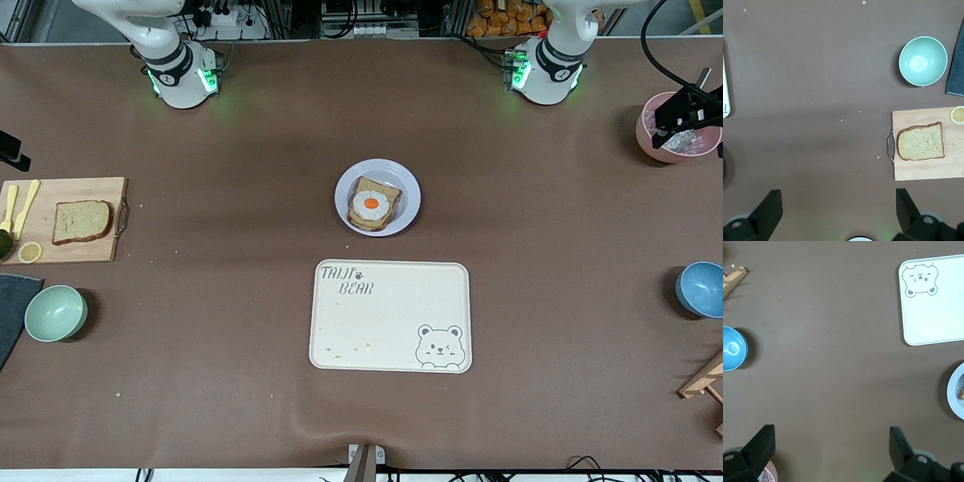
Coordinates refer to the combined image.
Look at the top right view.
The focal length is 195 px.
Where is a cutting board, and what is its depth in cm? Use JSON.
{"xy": [926, 167], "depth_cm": 63.5}
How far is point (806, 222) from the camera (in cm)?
71.2
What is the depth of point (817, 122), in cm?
63.7
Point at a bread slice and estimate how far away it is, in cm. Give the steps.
Location: (921, 141)
Edges: (897, 144), (942, 139)
Apparent size = sqrt((942 - 897)^2 + (144 - 139)^2) = 45 px
Physical size: about 14.1 cm
Distance = focal length * physical size / apparent size = 195 * 14.1 / 45 = 61.1 cm
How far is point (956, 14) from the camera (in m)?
0.556
